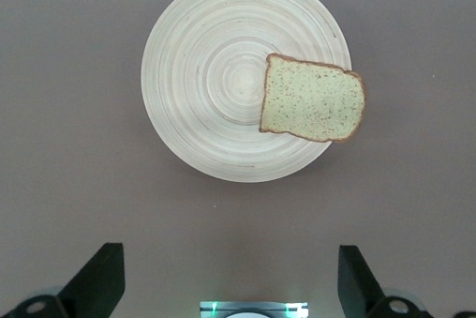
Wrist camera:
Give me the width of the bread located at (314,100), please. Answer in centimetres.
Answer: 13.7 cm
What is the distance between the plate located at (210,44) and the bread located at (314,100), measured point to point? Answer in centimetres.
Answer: 16.9 cm
